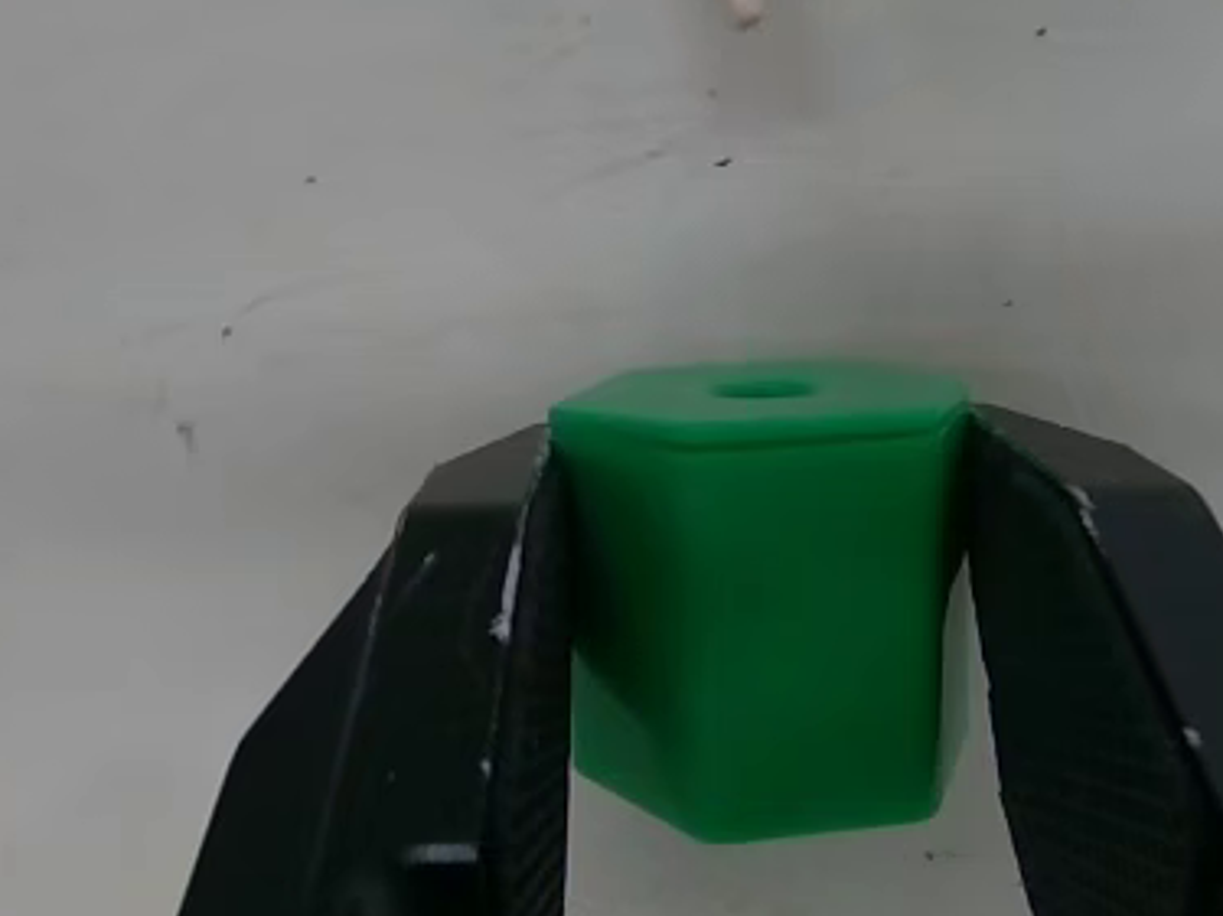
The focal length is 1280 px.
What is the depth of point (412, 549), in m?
0.07
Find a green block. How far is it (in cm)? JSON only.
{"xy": [768, 555], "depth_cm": 8.5}
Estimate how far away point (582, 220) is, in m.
0.11
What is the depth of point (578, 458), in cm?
9.0
